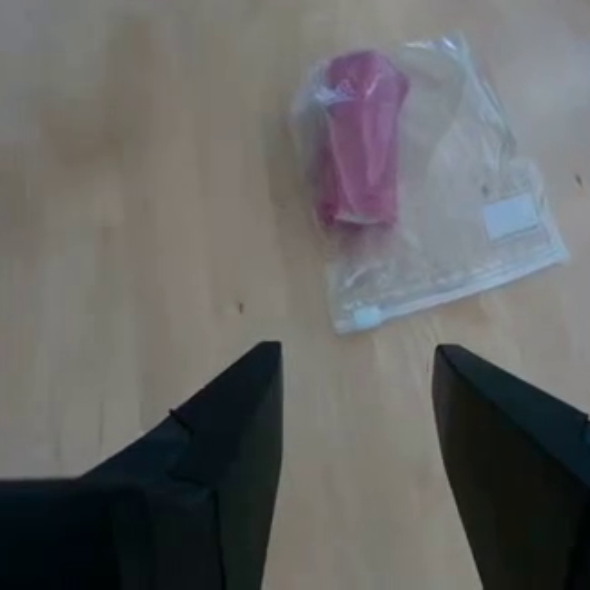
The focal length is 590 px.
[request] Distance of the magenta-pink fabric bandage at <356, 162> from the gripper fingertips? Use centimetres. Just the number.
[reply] 25
